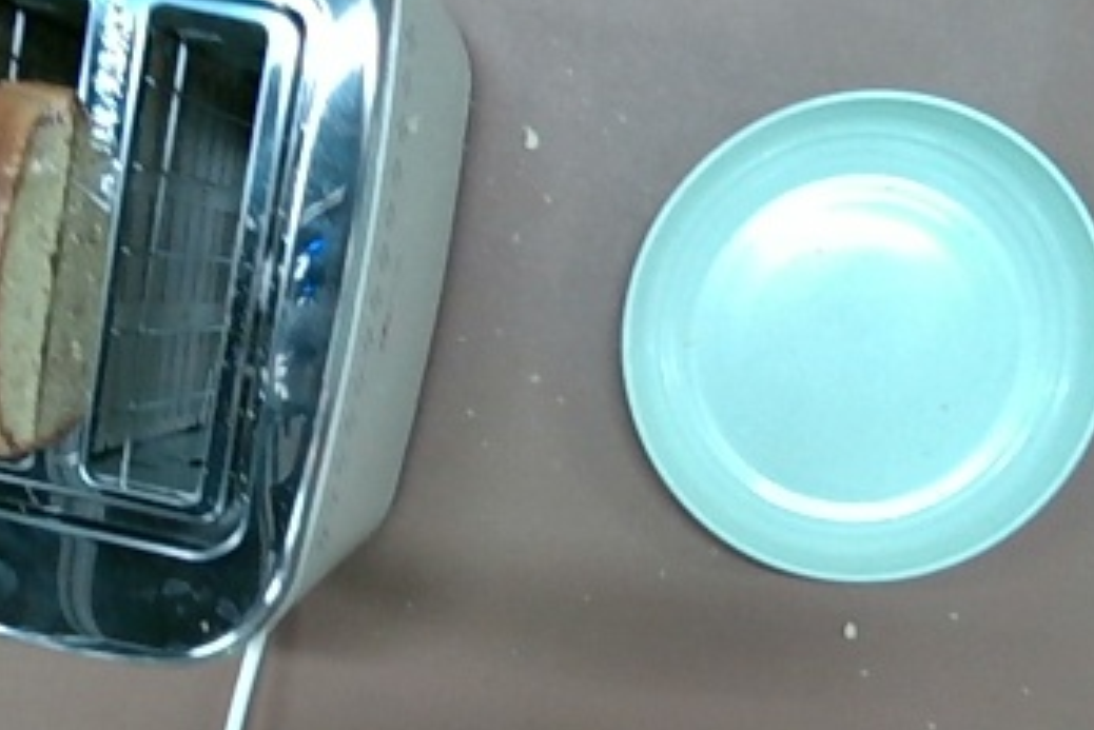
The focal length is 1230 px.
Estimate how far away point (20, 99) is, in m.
0.320
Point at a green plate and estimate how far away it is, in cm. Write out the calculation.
Location: (871, 323)
Opposite edges: (871, 93), (871, 579)
Size in pixels = 579 - 93 = 486 px
True size ≈ 19.8 cm
Distance = focal length * true size / size in pixels = 1230 * 19.8 / 486 = 50.1 cm
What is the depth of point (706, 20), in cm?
50.2
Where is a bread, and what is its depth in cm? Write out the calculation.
Location: (20, 222)
Opposite edges: (11, 457), (22, 84)
Size in pixels = sqrt((22 - 11)^2 + (457 - 84)^2) = 373 px
True size ≈ 10.0 cm
Distance = focal length * true size / size in pixels = 1230 * 10.0 / 373 = 33.0 cm
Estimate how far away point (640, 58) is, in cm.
50.7
